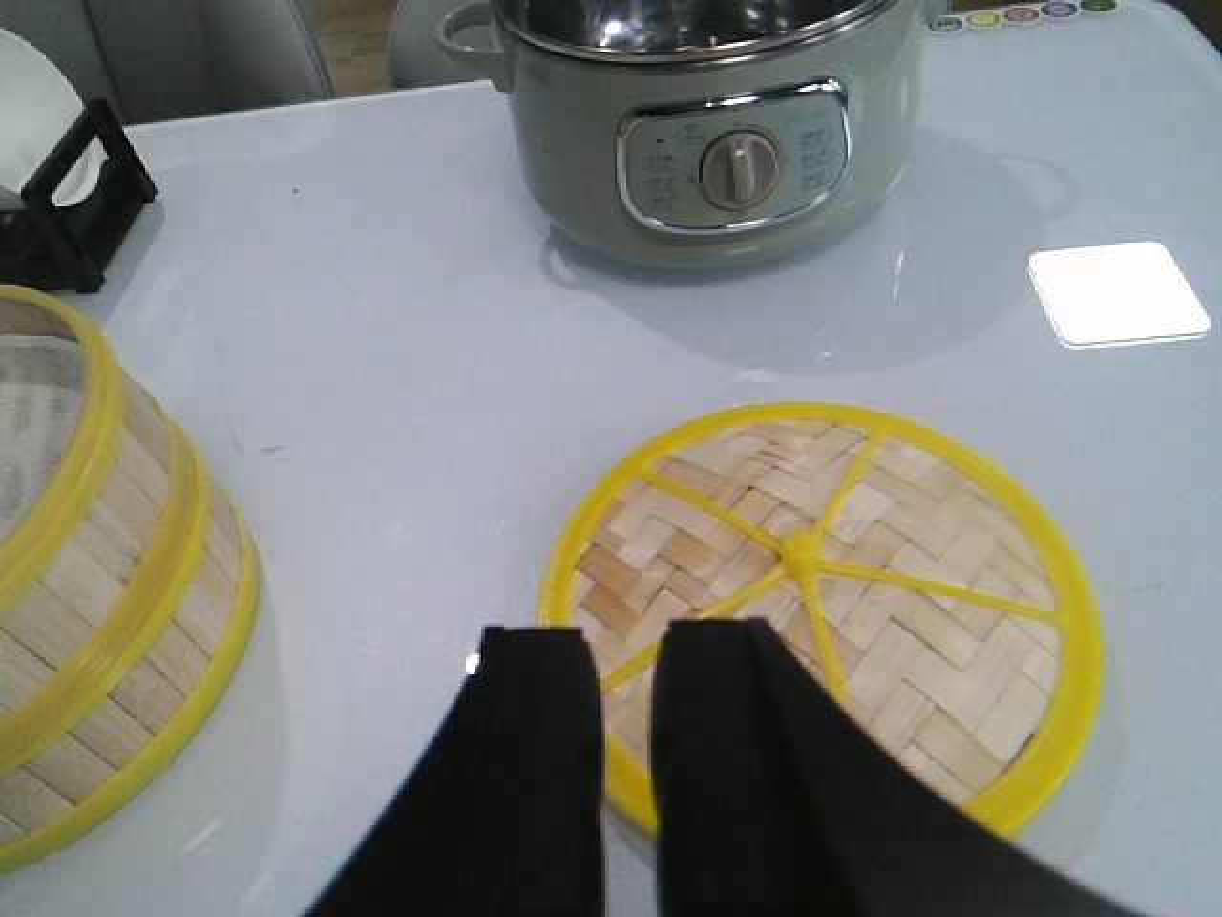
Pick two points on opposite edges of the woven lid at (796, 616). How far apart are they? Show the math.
Physical size ≈ 21.7 cm
Edge pixels: (541, 614), (1094, 619)
Size in the image = √((1094 − 541)² + (619 − 614)²) = 553 px
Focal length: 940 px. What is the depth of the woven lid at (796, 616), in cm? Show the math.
Depth = focal length × physical size ÷ size in the image = 940 × 21.7 ÷ 553 = 36.9 cm
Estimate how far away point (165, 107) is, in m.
0.906
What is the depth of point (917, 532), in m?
0.382
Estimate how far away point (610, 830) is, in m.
0.351
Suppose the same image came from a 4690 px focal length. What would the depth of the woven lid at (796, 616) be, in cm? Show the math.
Depth = focal length × physical size ÷ size in the image = 4690 × 21.7 ÷ 553 = 184.0 cm
